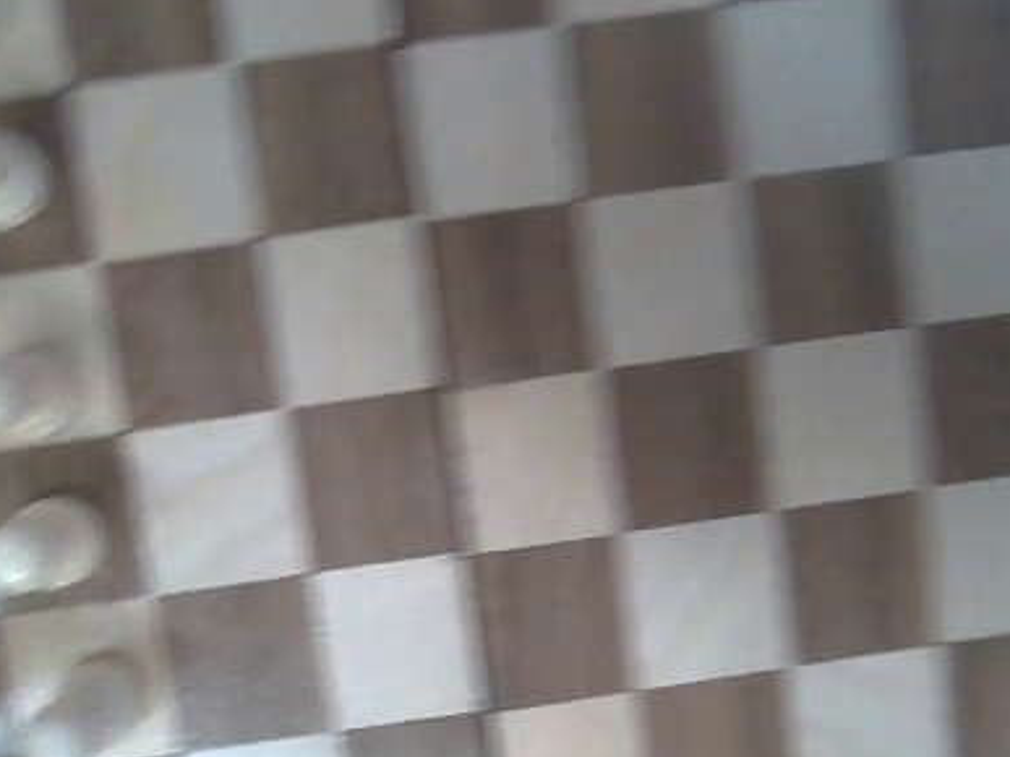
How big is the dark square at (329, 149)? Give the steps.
Physical size ≈ 2.9 cm
Edges: (316, 55), (340, 223)
Size in the image = √((340 − 316)² + (223 − 55)²) = 170 px
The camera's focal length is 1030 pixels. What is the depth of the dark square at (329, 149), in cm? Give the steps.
Depth = focal length × physical size / size in the image = 1030 × 2.9 / 170 = 17.6 cm
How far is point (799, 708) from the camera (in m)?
0.198
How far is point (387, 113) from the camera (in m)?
0.181
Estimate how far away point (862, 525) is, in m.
0.195
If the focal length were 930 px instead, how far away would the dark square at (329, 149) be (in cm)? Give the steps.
Depth = focal length × physical size / size in the image = 930 × 2.9 / 170 = 15.9 cm
